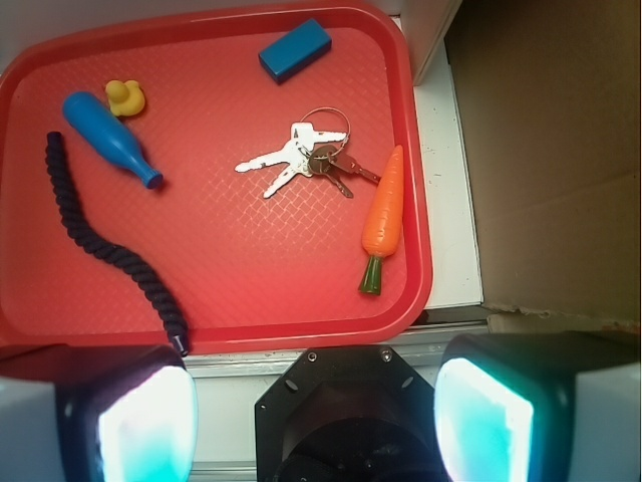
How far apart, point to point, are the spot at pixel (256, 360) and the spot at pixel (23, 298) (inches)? Roughly 9.1 inches.
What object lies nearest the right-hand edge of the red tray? An orange toy carrot
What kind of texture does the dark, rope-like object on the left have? A twisted, ridged texture
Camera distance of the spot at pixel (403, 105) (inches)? Roughly 11.3 inches.
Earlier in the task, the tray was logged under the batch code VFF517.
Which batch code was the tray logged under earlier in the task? The tray was logged under batch code VFF517.
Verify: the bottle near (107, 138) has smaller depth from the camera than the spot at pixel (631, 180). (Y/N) N.
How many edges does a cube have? A cube has twelve edges.
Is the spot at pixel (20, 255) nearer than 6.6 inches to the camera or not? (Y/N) N.
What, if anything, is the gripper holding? The gripper is not holding anything.
